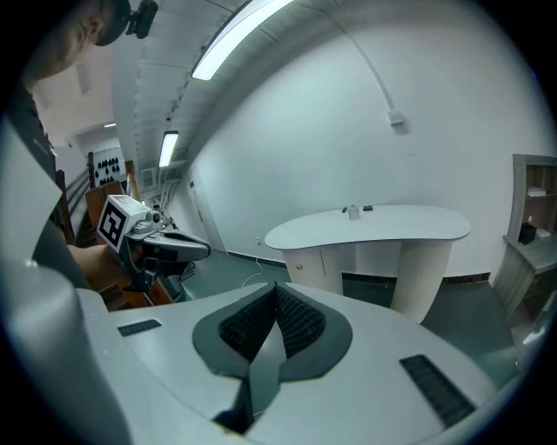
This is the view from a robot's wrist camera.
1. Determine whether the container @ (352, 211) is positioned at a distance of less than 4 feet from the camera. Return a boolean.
True
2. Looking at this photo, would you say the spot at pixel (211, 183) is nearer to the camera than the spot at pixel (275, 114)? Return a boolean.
False
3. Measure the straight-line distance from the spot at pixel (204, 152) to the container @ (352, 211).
About 8.1 feet.
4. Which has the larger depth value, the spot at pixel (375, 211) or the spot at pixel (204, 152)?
The spot at pixel (204, 152).
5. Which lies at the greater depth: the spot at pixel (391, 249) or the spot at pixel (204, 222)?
The spot at pixel (204, 222).
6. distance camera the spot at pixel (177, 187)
About 12.3 feet.
